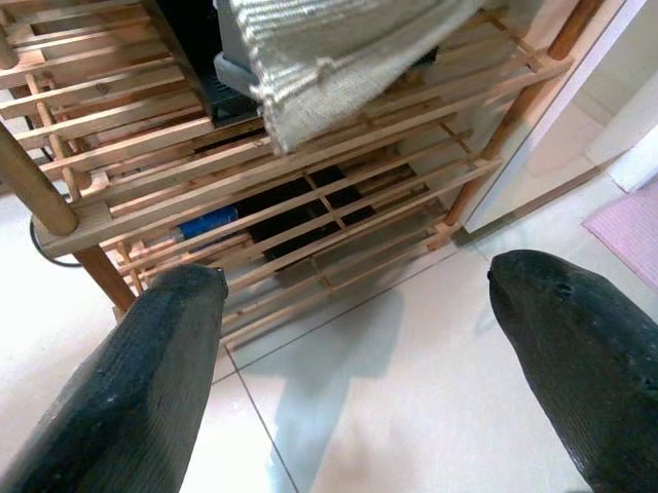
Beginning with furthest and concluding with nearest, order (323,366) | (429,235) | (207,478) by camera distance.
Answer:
1. (429,235)
2. (323,366)
3. (207,478)

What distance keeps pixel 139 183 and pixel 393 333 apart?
56.4cm

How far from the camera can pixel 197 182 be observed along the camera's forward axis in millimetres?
366

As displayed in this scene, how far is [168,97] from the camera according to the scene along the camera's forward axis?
40.8cm

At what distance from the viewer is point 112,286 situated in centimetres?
41.6

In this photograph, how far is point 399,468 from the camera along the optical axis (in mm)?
662

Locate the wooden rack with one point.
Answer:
(308, 175)

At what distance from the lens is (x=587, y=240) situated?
0.90 meters

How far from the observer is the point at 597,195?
970mm

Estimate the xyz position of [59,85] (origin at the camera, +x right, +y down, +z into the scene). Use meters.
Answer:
(-0.272, -0.159, 0.414)

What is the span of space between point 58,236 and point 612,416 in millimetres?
355

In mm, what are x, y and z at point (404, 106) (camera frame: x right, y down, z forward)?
(83, -146, 440)

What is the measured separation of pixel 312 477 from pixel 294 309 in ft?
0.89

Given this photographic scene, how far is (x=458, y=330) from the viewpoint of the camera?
786 mm

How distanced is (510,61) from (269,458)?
26.59 inches

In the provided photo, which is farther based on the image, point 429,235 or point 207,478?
point 429,235

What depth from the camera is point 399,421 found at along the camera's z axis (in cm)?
69.8

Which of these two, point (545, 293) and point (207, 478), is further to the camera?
point (207, 478)
